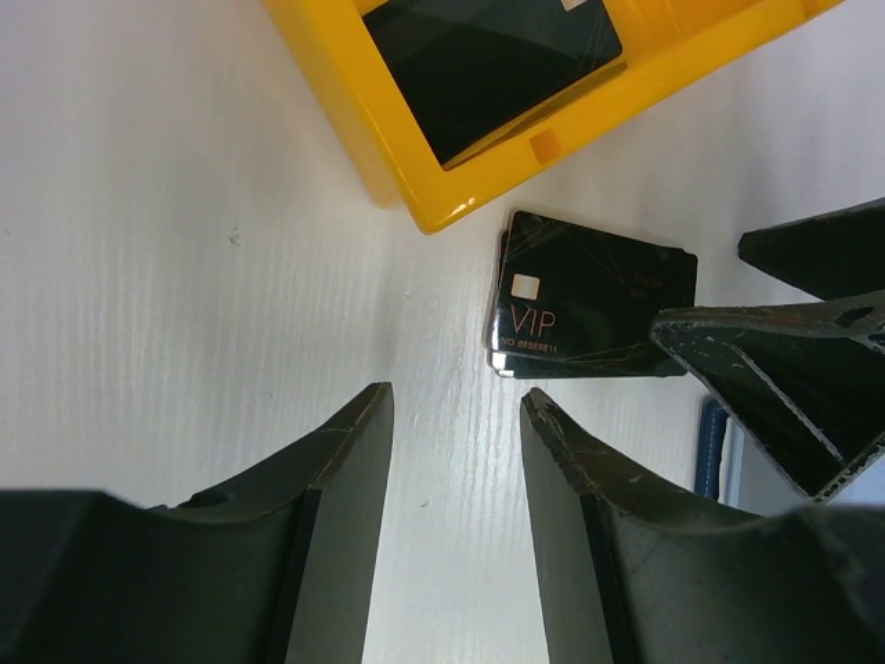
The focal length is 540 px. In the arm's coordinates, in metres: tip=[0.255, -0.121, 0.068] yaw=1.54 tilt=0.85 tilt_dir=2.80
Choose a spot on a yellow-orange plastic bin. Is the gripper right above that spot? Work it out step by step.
Yellow-orange plastic bin: pixel (385, 155)
Spot straight below the gripper: (407, 374)
Error right in the image ≈ -0.023 m
Error up in the image ≈ 0.059 m
Image right, in the arm's axes = (cos(yaw), sin(yaw)) = (cos(1.54), sin(1.54)) = (0.031, 1.000)
Image up, in the arm's axes = (-sin(yaw), cos(yaw)) = (-1.000, 0.031)
Move = error right · image right + error up · image up = -0.023 · (0.031, 1.000) + 0.059 · (-1.000, 0.031) = (-0.060, -0.021) m
New position = tip + move = (0.255, -0.121) + (-0.060, -0.021) = (0.195, -0.142) m
Length of the move = √((-0.060)² + (-0.021)²) = 0.064 m
Lined up (within 0.02 m)? 0.064 ≥ 0.02, so no
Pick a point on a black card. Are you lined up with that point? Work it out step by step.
Black card: pixel (582, 291)
Spot straight below the gripper: (407, 374)
Error right in the image ≈ 0.071 m
Error up in the image ≈ 0.031 m
Image right, in the arm's axes = (cos(yaw), sin(yaw)) = (cos(1.54), sin(1.54)) = (0.031, 1.000)
Image up, in the arm's axes = (-sin(yaw), cos(yaw)) = (-1.000, 0.031)
Move = error right · image right + error up · image up = 0.071 · (0.031, 1.000) + 0.031 · (-1.000, 0.031) = (-0.029, 0.072) m
New position = tip + move = (0.255, -0.121) + (-0.029, 0.072) = (0.226, -0.049) m
Length of the move = √((-0.029)² + 0.072²) = 0.078 m
Lined up (within 0.02 m)? 0.078 ≥ 0.02, so no
